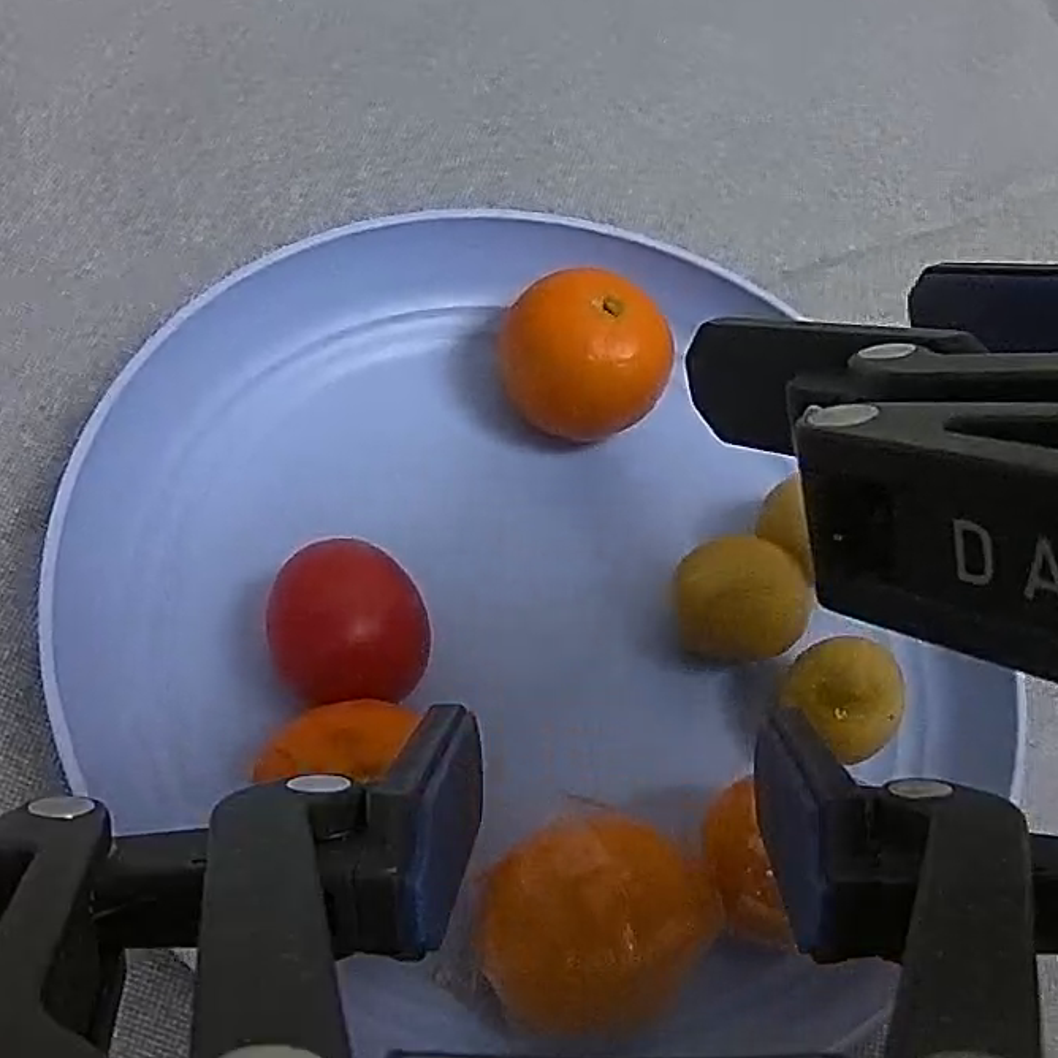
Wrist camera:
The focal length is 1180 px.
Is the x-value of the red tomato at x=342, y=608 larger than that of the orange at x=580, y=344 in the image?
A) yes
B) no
B)
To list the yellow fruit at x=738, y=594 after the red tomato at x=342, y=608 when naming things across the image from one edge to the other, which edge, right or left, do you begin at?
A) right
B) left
B)
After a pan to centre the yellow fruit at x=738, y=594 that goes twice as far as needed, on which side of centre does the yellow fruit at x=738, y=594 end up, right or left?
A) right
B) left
B)
